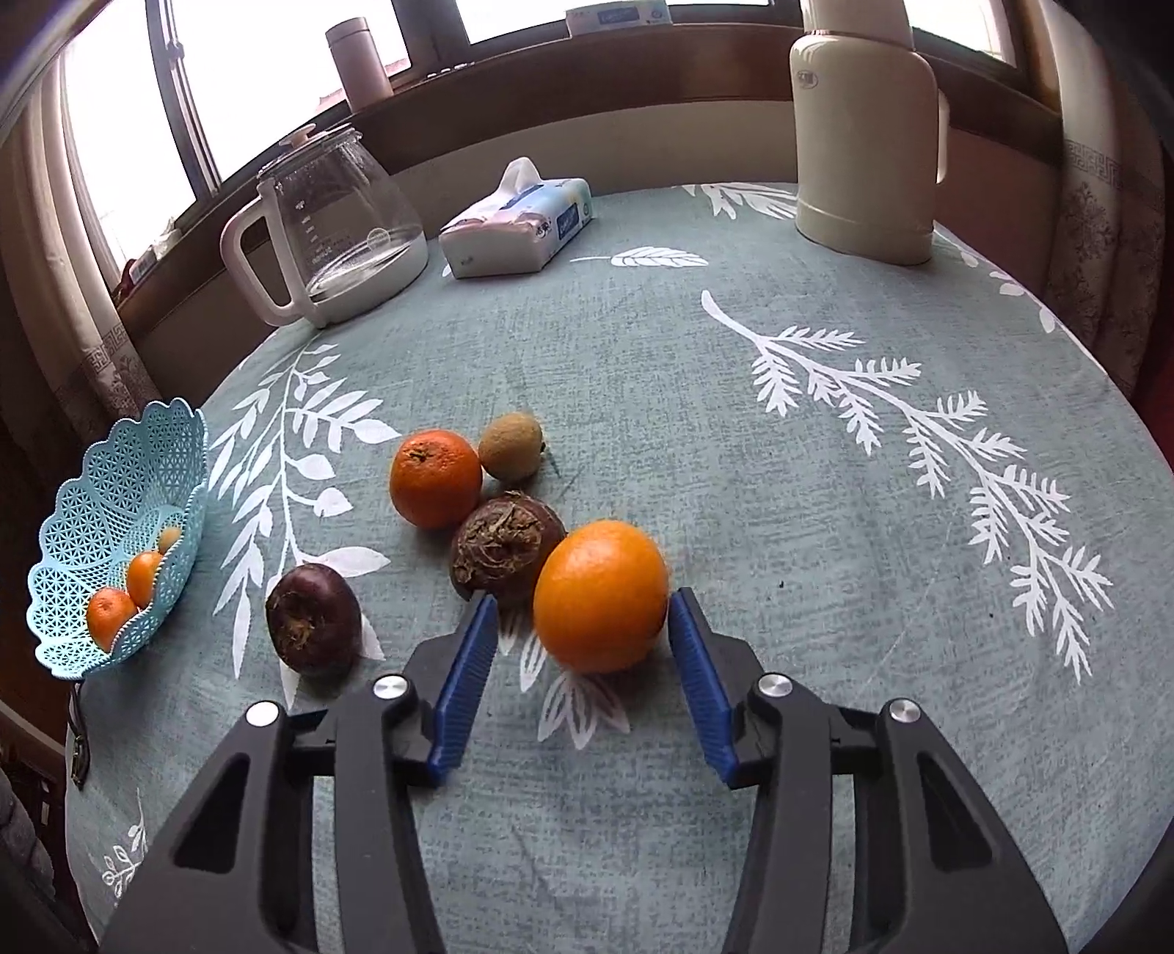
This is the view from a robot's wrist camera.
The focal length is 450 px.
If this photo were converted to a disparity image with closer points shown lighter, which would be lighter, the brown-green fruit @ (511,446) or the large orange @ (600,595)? the large orange
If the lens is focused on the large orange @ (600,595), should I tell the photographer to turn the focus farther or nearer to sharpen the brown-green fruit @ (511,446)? farther
